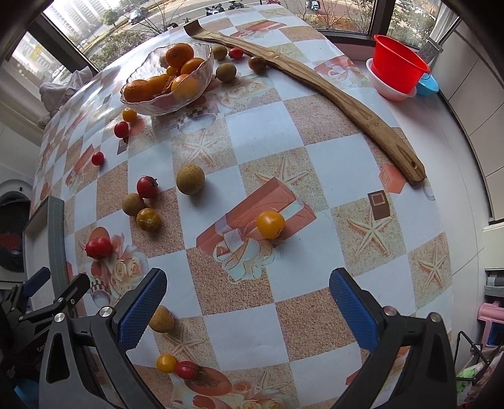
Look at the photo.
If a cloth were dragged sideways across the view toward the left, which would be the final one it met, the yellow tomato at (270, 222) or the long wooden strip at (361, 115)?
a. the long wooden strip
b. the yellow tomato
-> b
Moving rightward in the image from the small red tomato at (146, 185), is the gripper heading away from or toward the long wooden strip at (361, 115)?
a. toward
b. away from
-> a
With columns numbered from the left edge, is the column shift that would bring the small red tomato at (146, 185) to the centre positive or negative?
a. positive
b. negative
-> a
